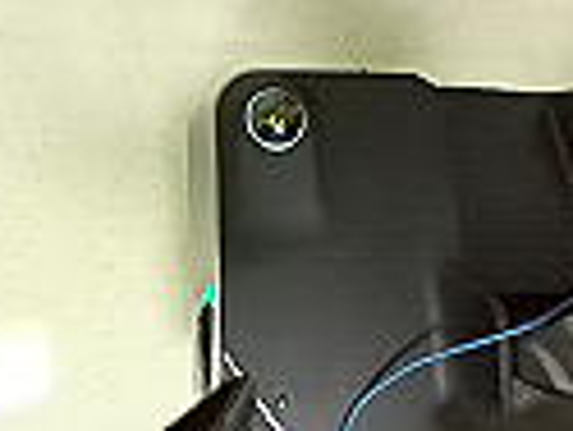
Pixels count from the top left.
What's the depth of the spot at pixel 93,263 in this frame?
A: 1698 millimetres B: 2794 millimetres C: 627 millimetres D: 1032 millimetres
C
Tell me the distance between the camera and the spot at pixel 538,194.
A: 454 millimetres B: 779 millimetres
A
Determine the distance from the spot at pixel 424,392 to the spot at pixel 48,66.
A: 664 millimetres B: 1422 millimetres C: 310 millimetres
A
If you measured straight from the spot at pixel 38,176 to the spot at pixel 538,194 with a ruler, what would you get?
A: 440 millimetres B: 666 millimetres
B
